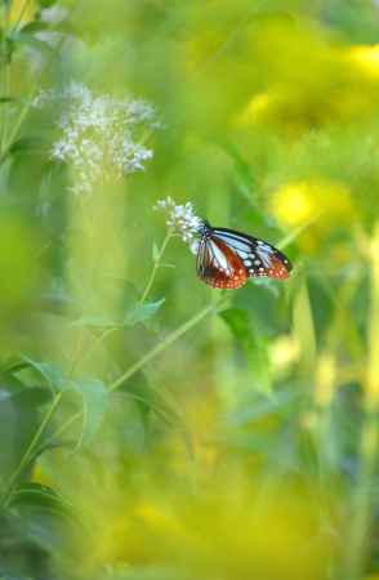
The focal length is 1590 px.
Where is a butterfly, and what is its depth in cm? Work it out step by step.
Pixel: (236, 258)
Edge pixels: (197, 251), (291, 267)
Size in the image = √((291 − 197)² + (267 − 251)²) = 95 px
Actual size ≈ 5.8 cm
Distance from the camera = focal length × actual size / size in the image = 1590 × 5.8 / 95 = 97.1 cm
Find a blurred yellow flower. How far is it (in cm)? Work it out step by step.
Pixel: (312, 203)
Edge pixels: (271, 205), (351, 200)
Size in the image = √((351 − 271)² + (205 − 200)²) = 80 px
Actual size ≈ 6.3 cm
Distance from the camera = focal length × actual size / size in the image = 1590 × 6.3 / 80 = 125.2 cm
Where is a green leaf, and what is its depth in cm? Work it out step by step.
Pixel: (250, 347)
Edge pixels: (232, 308), (270, 392)
Size in the image = √((270 − 232)² + (392 − 308)²) = 92 px
Actual size ≈ 6.5 cm
Distance from the camera = focal length × actual size / size in the image = 1590 × 6.5 / 92 = 112.3 cm
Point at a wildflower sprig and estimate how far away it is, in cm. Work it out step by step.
Pixel: (99, 134)
Edge pixels: (36, 97), (147, 160)
Size in the image = √((147 − 36)² + (160 − 97)²) = 128 px
Actual size ≈ 7.1 cm
Distance from the camera = focal length × actual size / size in the image = 1590 × 7.1 / 128 = 88.2 cm
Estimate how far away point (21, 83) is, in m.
1.045
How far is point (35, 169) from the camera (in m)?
1.007
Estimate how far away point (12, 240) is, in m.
0.673
